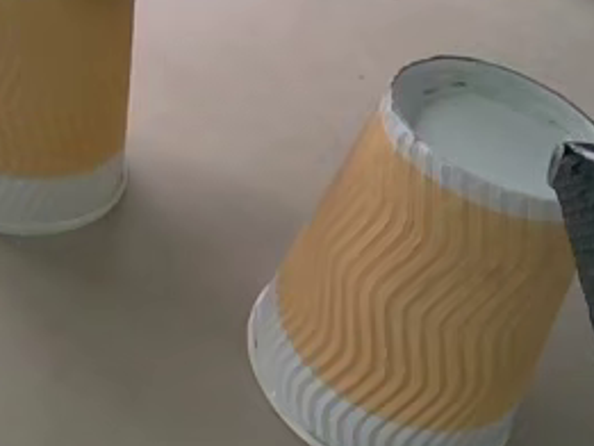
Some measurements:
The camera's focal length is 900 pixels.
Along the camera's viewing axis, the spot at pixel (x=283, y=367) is 23.0 cm out.
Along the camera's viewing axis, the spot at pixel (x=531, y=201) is 18.3 cm out.
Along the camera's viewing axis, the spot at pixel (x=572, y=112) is 21.3 cm out.
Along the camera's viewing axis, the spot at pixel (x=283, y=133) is 32.7 cm out.
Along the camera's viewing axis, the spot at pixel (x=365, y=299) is 20.6 cm out.
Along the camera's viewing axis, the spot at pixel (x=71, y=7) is 22.0 cm out.
